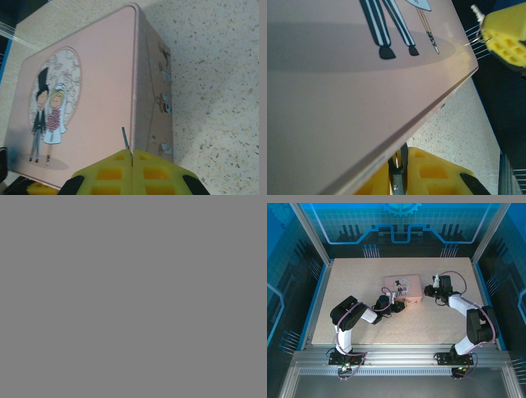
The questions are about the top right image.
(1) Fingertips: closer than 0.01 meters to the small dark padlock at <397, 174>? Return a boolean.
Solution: False
